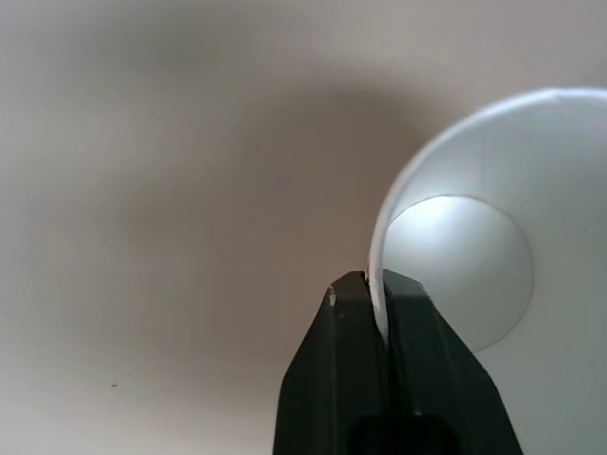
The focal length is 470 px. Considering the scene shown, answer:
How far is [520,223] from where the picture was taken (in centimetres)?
12.5

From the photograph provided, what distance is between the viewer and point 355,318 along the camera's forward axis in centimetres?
6.9

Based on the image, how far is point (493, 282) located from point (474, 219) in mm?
19

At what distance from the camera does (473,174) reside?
0.380ft

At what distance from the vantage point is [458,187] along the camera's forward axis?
12.3cm

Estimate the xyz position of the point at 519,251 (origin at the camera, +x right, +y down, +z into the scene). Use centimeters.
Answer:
(6.0, 0.7, 12.7)

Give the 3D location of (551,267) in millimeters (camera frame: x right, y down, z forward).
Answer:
(68, 11, 124)

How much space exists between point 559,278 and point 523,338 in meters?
0.019

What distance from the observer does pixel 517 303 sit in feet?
0.421

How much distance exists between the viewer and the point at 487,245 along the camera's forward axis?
12.7 centimetres

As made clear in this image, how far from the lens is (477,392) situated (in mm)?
60

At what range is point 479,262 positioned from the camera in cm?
12.8

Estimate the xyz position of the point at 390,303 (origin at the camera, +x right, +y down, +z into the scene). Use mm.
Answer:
(14, 12, 72)

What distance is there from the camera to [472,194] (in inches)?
4.91
